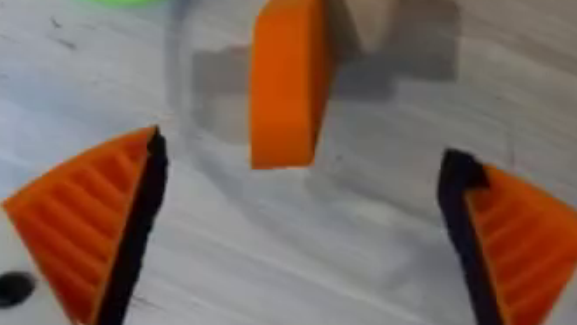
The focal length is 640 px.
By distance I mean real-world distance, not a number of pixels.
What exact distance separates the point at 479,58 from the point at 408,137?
1.80 inches

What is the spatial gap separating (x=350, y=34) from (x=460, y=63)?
0.047 m

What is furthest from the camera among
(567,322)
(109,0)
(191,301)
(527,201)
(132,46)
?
(191,301)

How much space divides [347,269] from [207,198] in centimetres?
7.7

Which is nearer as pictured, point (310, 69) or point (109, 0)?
point (310, 69)

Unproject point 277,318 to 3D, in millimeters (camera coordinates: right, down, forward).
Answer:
(-6, 81, 337)

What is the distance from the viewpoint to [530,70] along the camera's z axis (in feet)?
0.855

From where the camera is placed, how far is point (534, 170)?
28.0cm

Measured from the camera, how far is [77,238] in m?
0.166

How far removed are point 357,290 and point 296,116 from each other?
0.151 meters

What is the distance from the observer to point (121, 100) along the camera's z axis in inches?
11.52

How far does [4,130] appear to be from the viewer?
309mm

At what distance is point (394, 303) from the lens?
0.322 m

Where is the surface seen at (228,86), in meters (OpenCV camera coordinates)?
(-0.027, -0.034, 0.282)

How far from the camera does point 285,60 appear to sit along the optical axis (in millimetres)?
203

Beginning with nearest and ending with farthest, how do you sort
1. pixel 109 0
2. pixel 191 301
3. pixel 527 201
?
pixel 527 201
pixel 109 0
pixel 191 301

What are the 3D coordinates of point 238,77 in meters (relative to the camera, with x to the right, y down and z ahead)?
(-0.022, -0.037, 0.280)

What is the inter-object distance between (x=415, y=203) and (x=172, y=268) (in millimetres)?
128

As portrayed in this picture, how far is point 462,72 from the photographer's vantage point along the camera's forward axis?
10.42 inches

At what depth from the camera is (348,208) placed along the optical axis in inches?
11.88

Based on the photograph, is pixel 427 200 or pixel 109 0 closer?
pixel 109 0

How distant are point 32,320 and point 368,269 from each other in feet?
0.665
